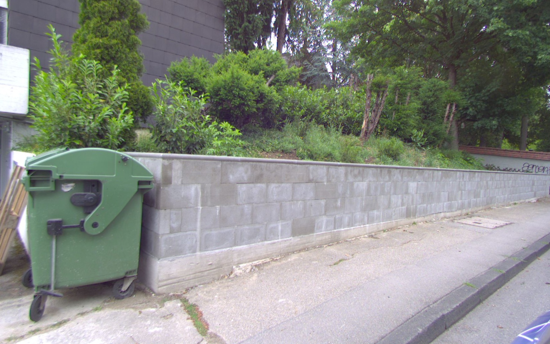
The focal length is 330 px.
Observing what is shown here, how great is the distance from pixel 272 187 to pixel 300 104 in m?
6.16

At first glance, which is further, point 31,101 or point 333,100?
point 333,100

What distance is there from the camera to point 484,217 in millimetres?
8796

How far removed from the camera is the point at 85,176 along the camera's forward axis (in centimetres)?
281

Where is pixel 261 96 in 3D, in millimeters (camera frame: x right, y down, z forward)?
(-282, -1505, 6896)

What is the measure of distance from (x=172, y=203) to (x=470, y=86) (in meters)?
18.3

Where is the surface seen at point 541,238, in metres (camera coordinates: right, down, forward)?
(5.21, 1.25, 6.73)

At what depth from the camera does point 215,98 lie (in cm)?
653

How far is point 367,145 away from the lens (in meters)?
10.4

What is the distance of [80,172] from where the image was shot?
2.78 metres

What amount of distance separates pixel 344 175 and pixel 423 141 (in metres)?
9.02

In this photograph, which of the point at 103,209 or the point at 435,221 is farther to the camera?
the point at 435,221

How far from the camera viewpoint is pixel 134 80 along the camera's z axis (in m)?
5.03

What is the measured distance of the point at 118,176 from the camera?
297cm

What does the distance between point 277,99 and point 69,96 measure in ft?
14.4

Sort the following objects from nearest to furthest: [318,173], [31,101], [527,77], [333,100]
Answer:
[31,101] → [318,173] → [333,100] → [527,77]

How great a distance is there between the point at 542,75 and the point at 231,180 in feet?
59.8

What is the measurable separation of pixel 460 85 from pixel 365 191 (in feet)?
50.0

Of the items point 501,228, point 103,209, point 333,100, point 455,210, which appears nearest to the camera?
point 103,209

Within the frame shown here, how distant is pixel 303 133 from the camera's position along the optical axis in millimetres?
8282

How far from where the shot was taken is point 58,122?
4.05 meters

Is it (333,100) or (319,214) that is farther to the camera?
(333,100)

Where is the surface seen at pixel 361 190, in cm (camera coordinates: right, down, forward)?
(151, 31, 590)
